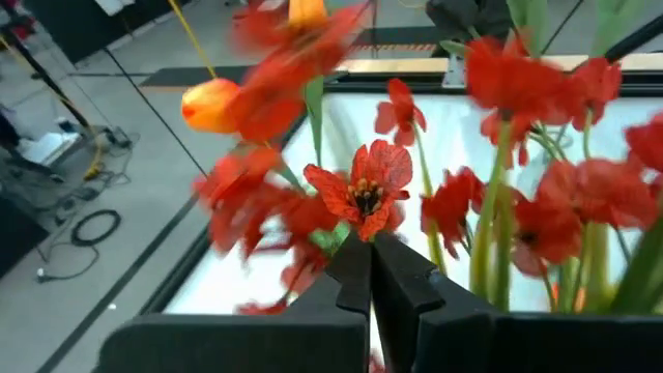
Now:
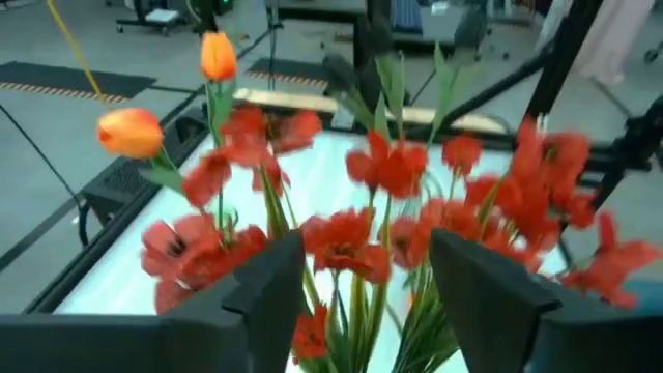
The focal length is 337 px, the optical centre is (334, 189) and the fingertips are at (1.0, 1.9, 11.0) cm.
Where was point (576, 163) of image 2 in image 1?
out of view
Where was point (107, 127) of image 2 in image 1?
[189, 103]
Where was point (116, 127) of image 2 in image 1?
[198, 102]
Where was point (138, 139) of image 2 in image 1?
[220, 111]
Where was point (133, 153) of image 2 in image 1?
[216, 128]
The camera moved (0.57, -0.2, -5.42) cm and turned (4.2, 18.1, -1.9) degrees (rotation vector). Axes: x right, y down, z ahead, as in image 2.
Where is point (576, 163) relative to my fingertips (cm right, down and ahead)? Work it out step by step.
Same point in image 1: out of view, so can't triangulate
Depth by eye: about 18.4 cm
Right of the camera: about 13.4 cm
Down from the camera: about -1.5 cm
From the fingertips = (right, down, depth) - fingertips = (13.4, -1.5, 18.4) - (1.0, 1.9, 11.0) = (12.4, -3.4, 7.4) cm
Between the fingers? no
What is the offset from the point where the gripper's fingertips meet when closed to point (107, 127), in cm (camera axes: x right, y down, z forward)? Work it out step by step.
Same point in image 1: (189, 103)
Lens distortion: small
Corrected for the turn = (189, 103) rotated by (-4.2, -18.1, 1.9) degrees = (45, 106)
Shift in x = 45 - 107 = -62 px
Pixels from centre = 45 - 334 = -289 px
Depth = (focal length * move right - pixels from centre * move ahead) / shift = (337 * 0.57 - (-289) * (-5.42)) / (-62) = (192.09 - 1566.38) / (-62) = -1374.29 / (-62) = 22.2 cm
Right of the camera: about -15.1 cm
Down from the camera: about -4.1 cm
From the fingertips = (right, down, depth) - fingertips = (-15.1, -4.1, 22.2) - (1.0, 1.9, 11.0) = (-16.1, -6.0, 11.2) cm
Between the fingers? no
